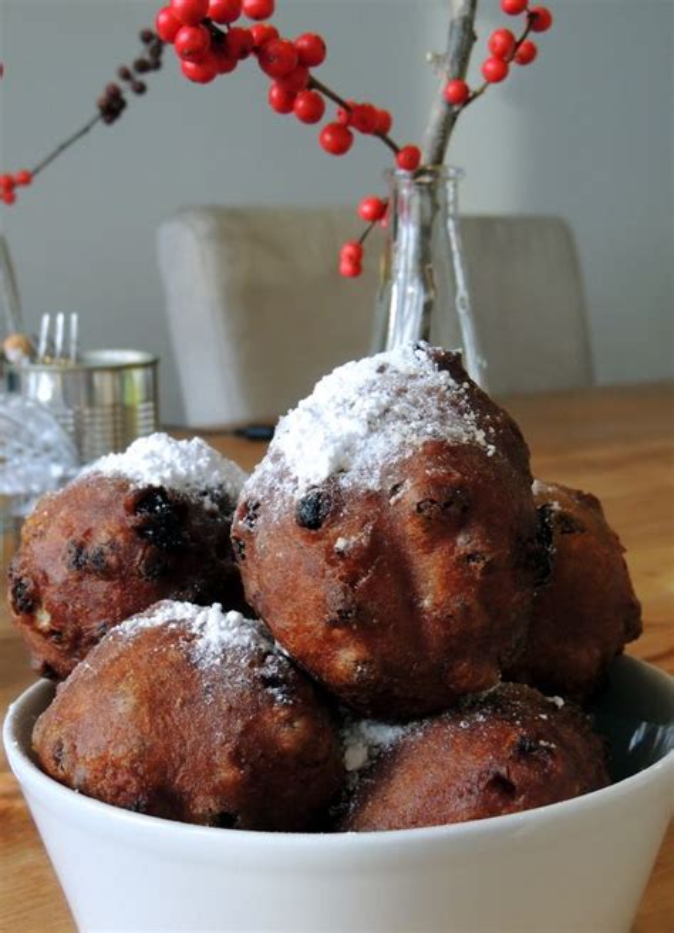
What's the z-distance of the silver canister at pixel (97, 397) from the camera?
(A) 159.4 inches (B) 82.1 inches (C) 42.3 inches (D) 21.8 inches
C
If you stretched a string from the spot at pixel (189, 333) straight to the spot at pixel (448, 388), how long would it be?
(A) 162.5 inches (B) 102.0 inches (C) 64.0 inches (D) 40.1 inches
D
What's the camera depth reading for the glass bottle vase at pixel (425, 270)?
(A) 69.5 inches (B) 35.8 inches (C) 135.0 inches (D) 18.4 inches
B
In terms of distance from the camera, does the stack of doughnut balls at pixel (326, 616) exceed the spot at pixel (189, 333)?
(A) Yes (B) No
B
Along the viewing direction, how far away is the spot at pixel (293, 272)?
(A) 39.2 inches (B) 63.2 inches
B
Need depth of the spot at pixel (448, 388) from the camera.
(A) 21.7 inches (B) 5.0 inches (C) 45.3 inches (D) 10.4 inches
A
